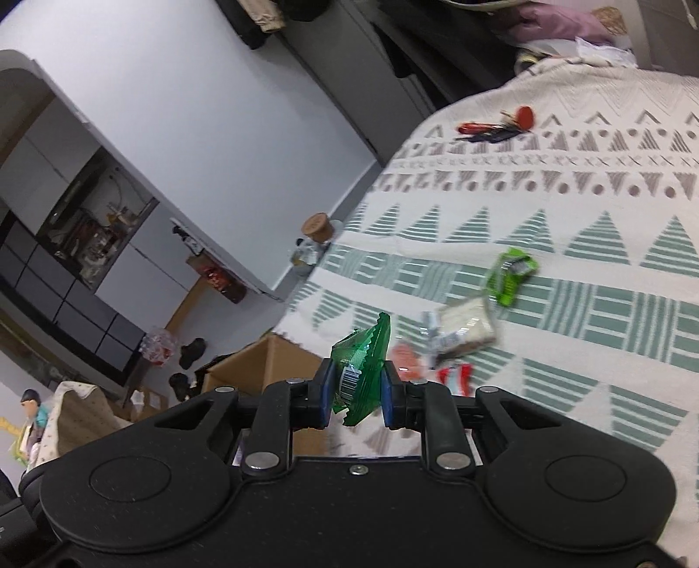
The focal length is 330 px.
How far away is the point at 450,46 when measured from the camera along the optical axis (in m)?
0.51

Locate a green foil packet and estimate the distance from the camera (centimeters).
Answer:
(363, 363), 12.5 centimeters

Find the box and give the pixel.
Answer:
[279, 363]

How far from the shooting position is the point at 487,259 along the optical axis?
0.33 metres

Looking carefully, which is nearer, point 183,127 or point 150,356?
point 183,127

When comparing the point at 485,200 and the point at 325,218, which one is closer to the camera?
the point at 485,200

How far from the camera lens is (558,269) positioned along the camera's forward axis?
0.27m

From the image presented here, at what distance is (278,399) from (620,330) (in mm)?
255

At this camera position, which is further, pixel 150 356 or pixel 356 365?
pixel 150 356

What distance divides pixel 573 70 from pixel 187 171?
131.1 cm

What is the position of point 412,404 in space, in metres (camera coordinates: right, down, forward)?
(0.016, 0.035, 0.091)

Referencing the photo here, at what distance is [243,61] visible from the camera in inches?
44.86

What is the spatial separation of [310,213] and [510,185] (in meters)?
1.24

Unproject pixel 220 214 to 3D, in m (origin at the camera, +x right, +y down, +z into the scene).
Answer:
(-0.579, -0.306, 1.260)

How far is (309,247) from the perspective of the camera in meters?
1.37

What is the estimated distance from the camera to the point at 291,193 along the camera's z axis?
144.2 centimetres

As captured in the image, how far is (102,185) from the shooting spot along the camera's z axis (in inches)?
80.23

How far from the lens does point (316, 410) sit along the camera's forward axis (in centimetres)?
9.0

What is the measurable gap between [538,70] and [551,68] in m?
0.03
